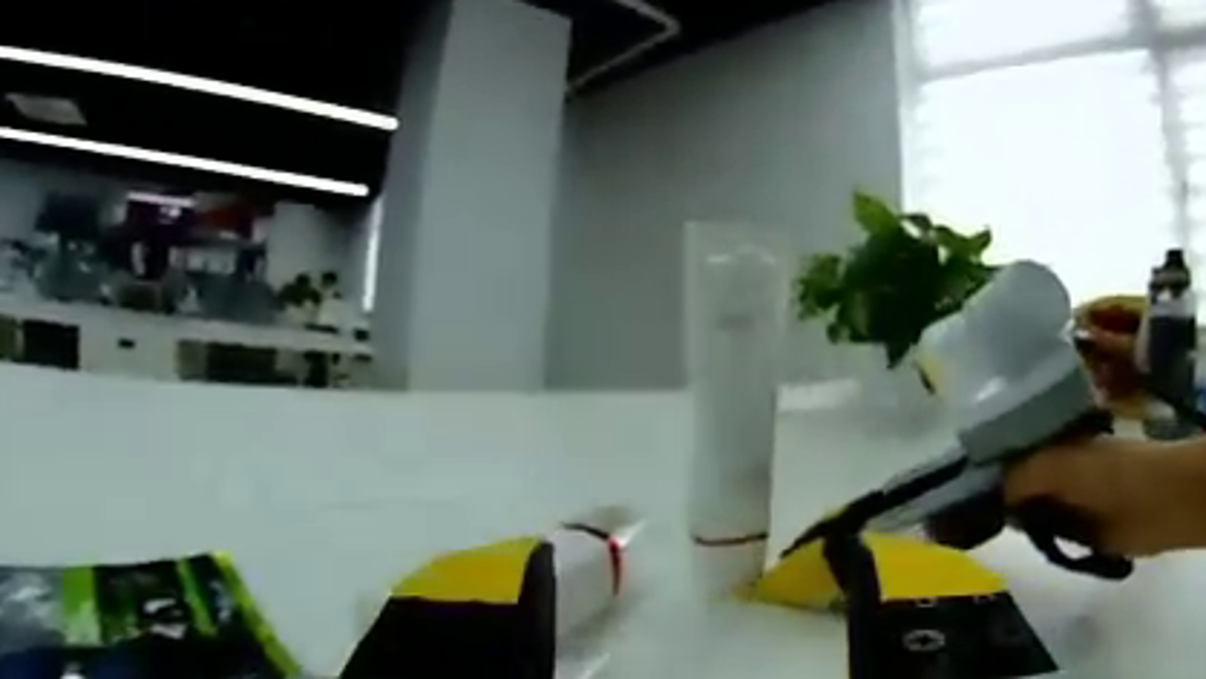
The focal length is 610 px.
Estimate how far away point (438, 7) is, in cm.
286.7
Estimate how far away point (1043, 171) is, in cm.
204.7
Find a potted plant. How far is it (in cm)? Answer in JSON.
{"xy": [876, 292], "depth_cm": 87.2}
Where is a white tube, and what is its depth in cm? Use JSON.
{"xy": [735, 277], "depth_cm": 28.4}
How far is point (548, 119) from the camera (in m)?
3.05
